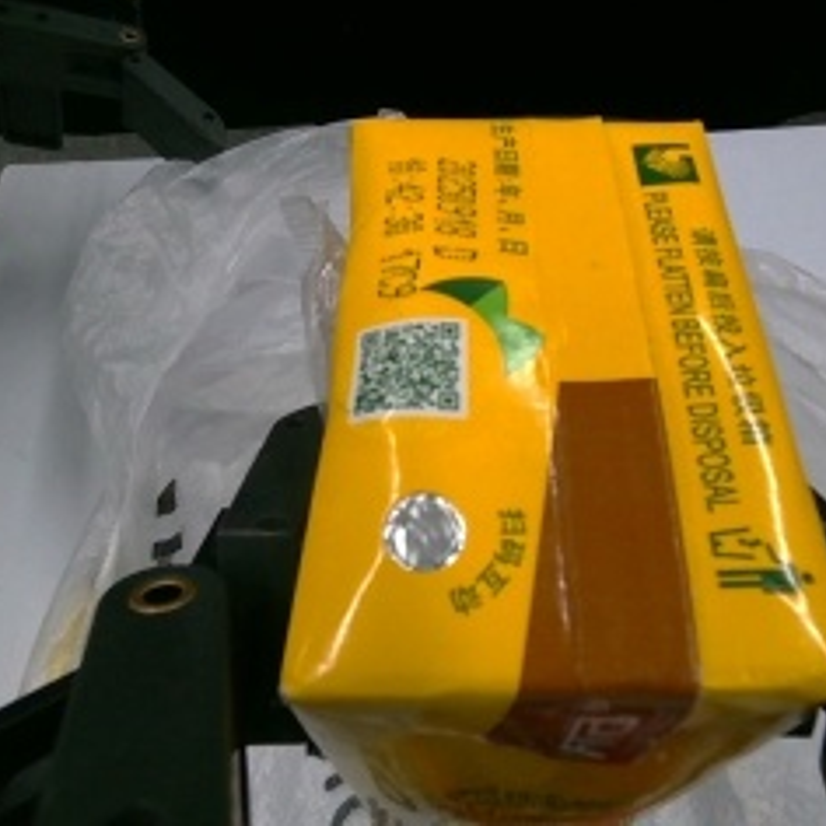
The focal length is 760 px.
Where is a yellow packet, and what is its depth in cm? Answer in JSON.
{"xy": [568, 628], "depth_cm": 6.4}
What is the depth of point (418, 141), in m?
0.094
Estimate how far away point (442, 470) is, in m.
0.071
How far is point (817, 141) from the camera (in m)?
0.357
